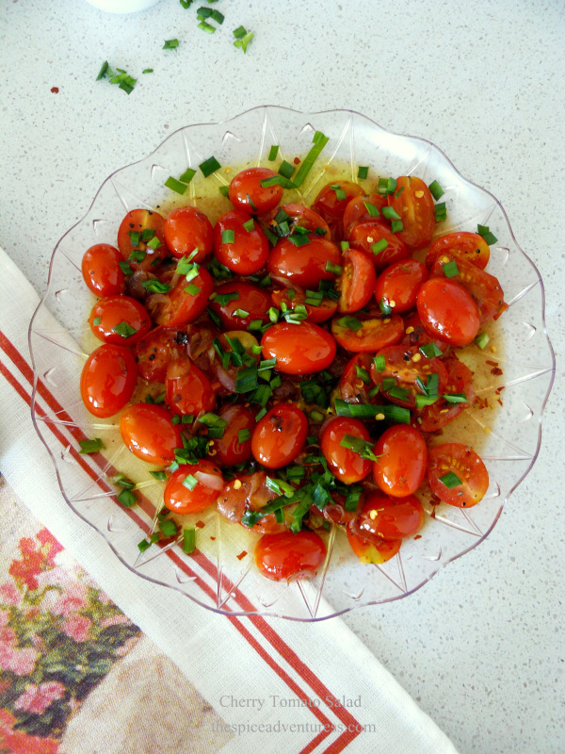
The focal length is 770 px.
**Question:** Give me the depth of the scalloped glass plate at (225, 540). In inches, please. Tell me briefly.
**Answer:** The depth is 13.4 inches.

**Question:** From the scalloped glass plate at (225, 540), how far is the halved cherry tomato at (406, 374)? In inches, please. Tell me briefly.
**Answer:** Best guess: 4.3 inches.

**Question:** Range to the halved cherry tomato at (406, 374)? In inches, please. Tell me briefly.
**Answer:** Roughly 12.6 inches.

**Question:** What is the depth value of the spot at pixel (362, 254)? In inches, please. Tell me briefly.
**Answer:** That's 12.9 inches.

